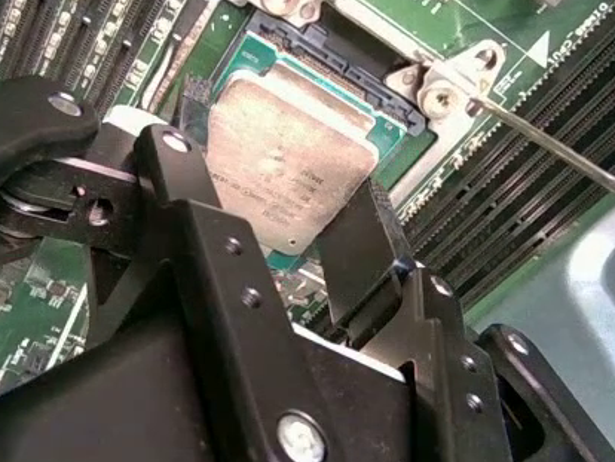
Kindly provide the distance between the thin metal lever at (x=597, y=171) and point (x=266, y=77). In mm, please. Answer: 72 mm
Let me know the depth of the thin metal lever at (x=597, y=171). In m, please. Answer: The depth is 0.115 m.
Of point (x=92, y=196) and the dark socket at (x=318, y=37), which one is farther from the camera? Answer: It's the dark socket at (x=318, y=37).
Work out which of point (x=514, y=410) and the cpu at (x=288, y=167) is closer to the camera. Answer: Should be point (x=514, y=410).
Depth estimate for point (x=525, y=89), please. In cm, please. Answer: About 15.7 cm.
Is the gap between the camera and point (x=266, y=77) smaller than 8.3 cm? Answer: No.
